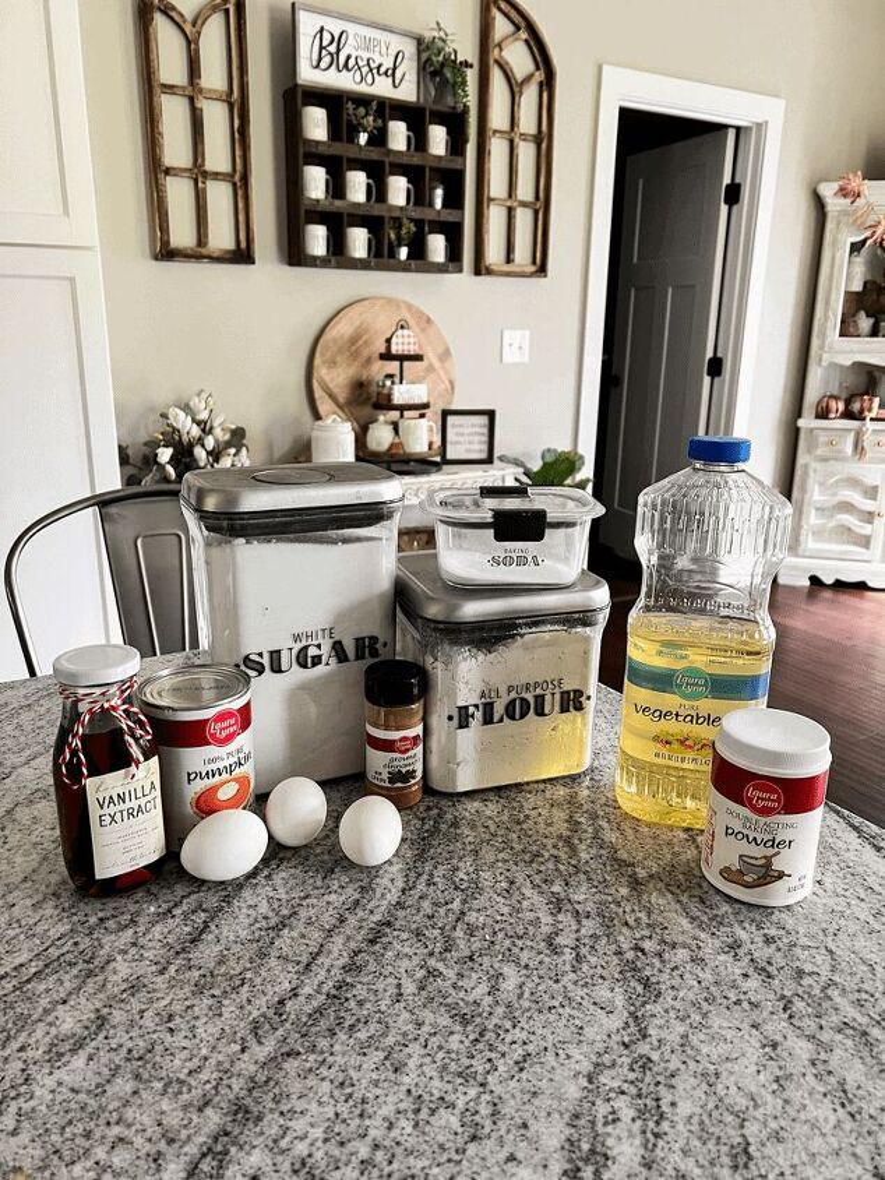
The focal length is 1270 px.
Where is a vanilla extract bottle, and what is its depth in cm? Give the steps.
Location: (106, 772)
Edges: (95, 644), (115, 893)
Size in the image = sqrt((115 - 95)^2 + (893 - 644)^2) = 250 px
Actual size: about 14.8 cm
Distance = focal length * actual size / size in the image = 1270 * 14.8 / 250 = 75.2 cm
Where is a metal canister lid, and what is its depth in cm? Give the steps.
Location: (288, 488)
Edges: (182, 490), (399, 485)
Size in the image = sqrt((399 - 182)^2 + (490 - 485)^2) = 217 px
Actual size: about 14.5 cm
Distance = focal length * actual size / size in the image = 1270 * 14.5 / 217 = 84.9 cm
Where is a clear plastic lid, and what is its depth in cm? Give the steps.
Location: (511, 502)
Edges: (425, 504), (600, 504)
Size in the image = 600 - 425 = 175 px
Actual size: about 12.3 cm
Distance = focal length * actual size / size in the image = 1270 * 12.3 / 175 = 89.3 cm
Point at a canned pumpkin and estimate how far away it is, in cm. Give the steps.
Location: (200, 742)
Edges: (179, 849), (198, 664)
Size in the image = sqrt((198 - 179)^2 + (849 - 664)^2) = 186 px
Actual size: about 11.8 cm
Distance = focal length * actual size / size in the image = 1270 * 11.8 / 186 = 80.6 cm
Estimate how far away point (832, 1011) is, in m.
0.70
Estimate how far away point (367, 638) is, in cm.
88.4
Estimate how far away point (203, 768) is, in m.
0.80
